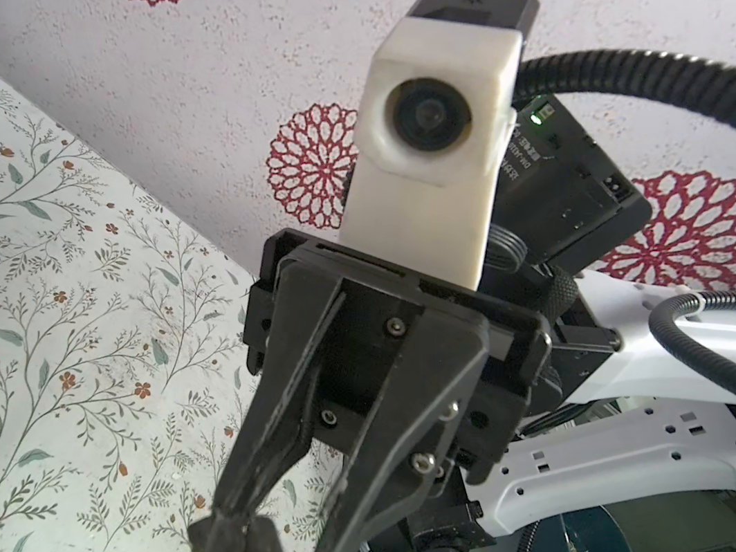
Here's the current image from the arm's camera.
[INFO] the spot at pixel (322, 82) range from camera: 23.5 in
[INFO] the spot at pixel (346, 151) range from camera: 25.2 in
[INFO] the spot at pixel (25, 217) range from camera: 17.3 in
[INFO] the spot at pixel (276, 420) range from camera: 5.0 in
